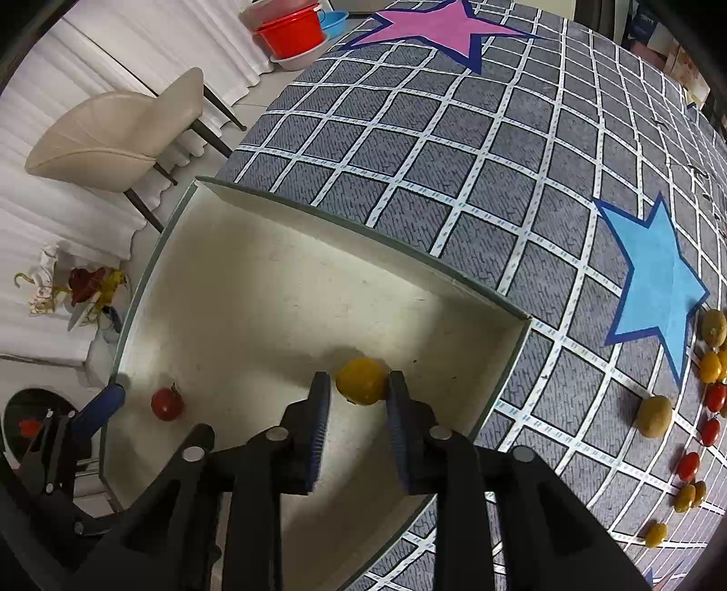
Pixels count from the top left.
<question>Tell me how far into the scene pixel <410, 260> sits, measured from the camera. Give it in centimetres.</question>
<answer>Somewhere near 11.5 centimetres.</answer>
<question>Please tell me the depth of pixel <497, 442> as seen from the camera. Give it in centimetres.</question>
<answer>The depth is 11.3 centimetres.</answer>
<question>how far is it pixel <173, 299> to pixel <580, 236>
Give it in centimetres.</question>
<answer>It's about 27.4 centimetres.</answer>
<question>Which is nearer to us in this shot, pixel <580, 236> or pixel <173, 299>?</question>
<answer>The nearer one is pixel <580, 236>.</answer>
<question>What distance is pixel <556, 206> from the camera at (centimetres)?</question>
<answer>It's 12.3 centimetres away.</answer>
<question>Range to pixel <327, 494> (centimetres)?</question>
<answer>The depth is 12.7 centimetres.</answer>
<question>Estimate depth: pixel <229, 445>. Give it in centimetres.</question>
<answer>Roughly 14.6 centimetres from the viewpoint.</answer>
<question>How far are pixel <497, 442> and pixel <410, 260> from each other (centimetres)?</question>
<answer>Approximately 9.7 centimetres.</answer>
